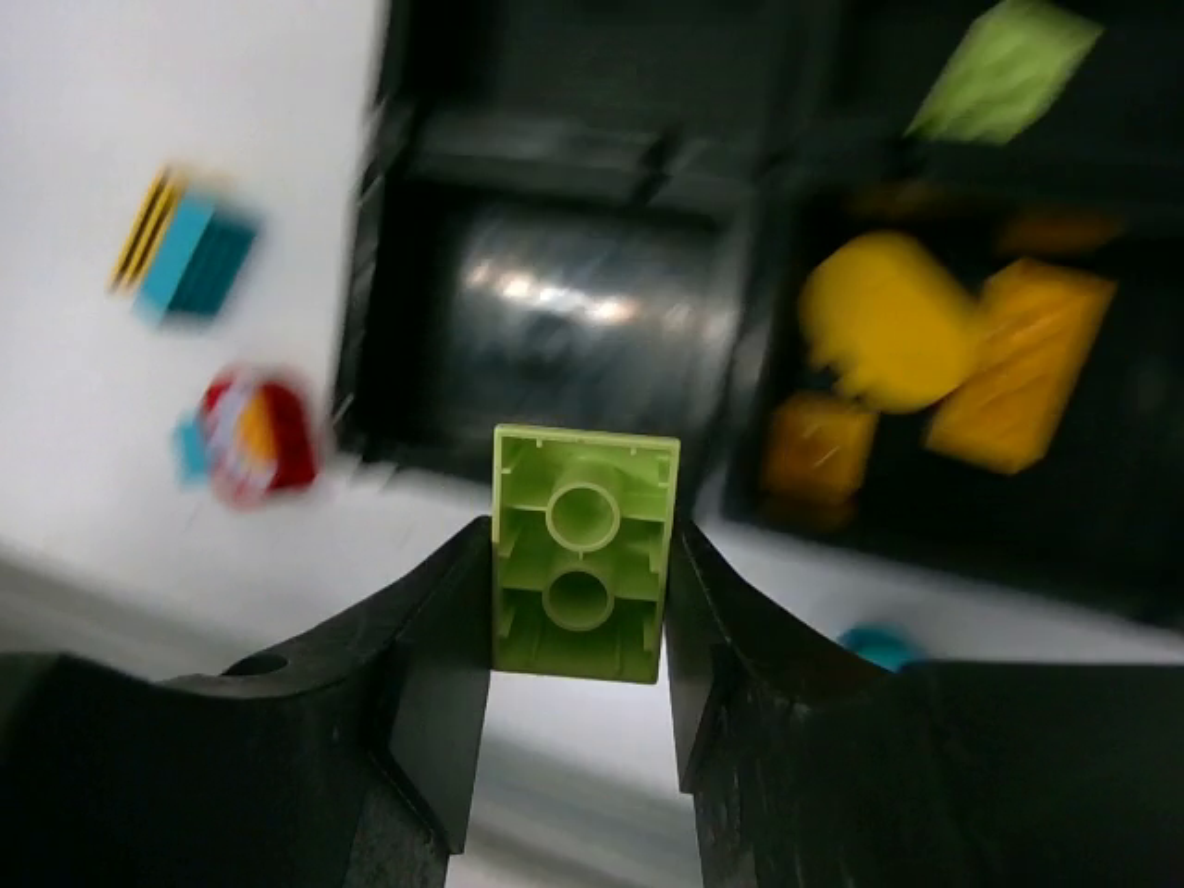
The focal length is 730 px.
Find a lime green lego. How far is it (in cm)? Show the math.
Pixel: (581, 498)
Opposite edges: (566, 676), (588, 431)
Size in the image = sqrt((588 - 566)^2 + (676 - 431)^2) = 246 px
True size: about 4.7 cm
Depth = focal length * true size / size in the image = 730 * 4.7 / 246 = 13.9 cm
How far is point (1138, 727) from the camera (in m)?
0.032
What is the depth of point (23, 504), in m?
0.427
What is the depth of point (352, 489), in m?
0.362
